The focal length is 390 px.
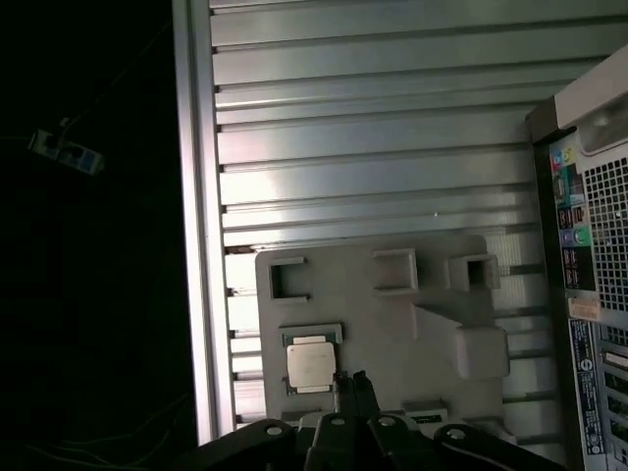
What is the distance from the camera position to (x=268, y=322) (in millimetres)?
362

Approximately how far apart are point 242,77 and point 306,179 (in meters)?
0.120

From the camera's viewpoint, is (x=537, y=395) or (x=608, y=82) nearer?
(x=608, y=82)

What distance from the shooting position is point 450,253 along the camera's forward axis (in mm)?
364

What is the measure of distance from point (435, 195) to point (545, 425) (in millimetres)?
238

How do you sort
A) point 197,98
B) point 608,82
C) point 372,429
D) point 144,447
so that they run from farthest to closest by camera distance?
point 144,447 → point 197,98 → point 608,82 → point 372,429

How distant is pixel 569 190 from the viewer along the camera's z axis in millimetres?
330

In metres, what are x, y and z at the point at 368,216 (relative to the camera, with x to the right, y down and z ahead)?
(0.054, -0.025, 0.372)

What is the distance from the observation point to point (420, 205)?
1.219 ft

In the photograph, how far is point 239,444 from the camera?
0.319ft

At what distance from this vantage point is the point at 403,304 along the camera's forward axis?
360 millimetres

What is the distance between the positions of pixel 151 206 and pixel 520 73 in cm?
106.7

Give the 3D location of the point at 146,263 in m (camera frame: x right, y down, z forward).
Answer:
(-0.503, 0.062, 1.179)

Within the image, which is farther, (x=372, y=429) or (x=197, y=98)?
(x=197, y=98)

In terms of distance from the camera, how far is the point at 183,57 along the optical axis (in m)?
0.380

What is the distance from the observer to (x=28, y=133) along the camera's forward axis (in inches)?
47.07

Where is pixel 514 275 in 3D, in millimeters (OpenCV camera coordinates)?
(192, 31, 366)

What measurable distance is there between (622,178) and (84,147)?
4.336ft

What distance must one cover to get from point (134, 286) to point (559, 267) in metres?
1.131

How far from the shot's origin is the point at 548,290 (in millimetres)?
350

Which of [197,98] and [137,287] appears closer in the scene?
[197,98]

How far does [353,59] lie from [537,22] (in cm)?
18.3

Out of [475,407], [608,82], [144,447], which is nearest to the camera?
[608,82]
